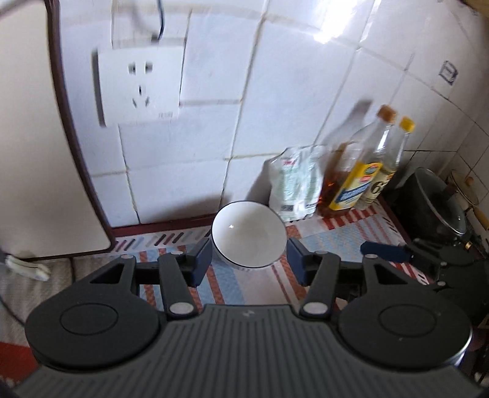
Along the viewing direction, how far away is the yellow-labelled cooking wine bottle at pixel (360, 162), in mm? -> I'd estimate 363 mm.
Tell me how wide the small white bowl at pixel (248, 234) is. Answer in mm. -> 118 mm, roughly.
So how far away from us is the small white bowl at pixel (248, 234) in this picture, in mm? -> 377 mm from the camera.
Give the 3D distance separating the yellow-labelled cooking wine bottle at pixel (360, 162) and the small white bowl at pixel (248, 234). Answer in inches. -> approx 9 in
